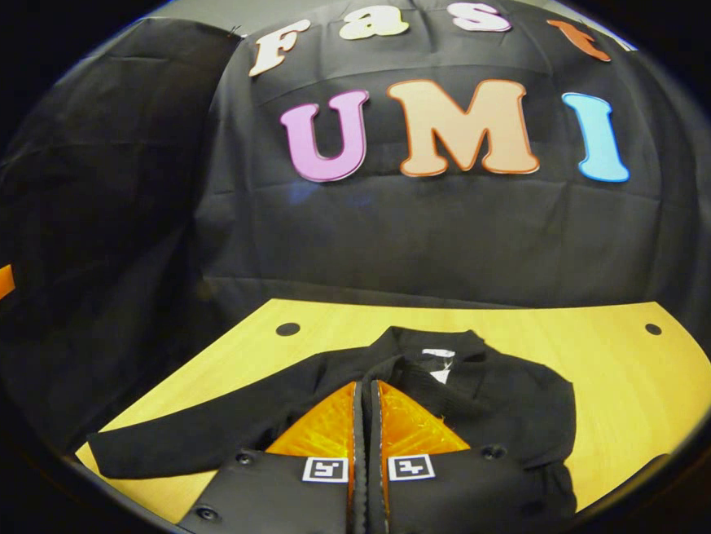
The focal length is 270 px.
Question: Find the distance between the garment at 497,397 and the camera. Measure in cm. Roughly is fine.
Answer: 28 centimeters

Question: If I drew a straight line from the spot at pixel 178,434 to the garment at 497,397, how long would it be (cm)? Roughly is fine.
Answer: 42 centimeters

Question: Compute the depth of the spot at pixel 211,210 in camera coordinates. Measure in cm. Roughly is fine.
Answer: 90 centimeters

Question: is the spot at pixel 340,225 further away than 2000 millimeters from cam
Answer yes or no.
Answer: no

